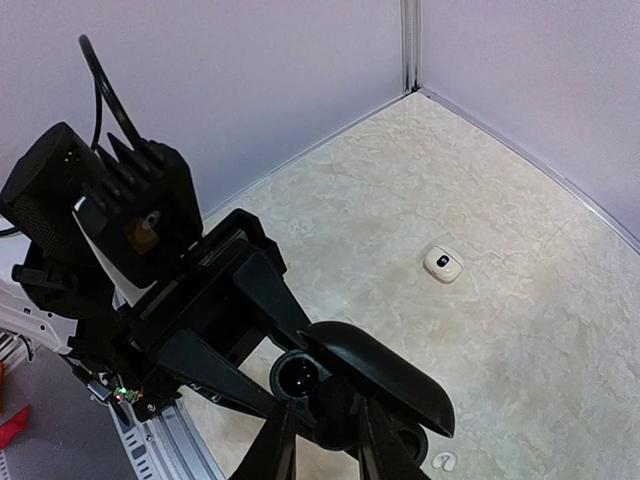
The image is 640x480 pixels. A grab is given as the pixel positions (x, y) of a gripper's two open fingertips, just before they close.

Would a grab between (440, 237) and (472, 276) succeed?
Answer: No

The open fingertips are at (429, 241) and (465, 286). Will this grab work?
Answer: Yes

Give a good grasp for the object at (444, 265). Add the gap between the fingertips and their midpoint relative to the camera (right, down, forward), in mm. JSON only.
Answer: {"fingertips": [[417, 255], [469, 272]], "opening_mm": 80, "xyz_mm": [173, 36, 464]}

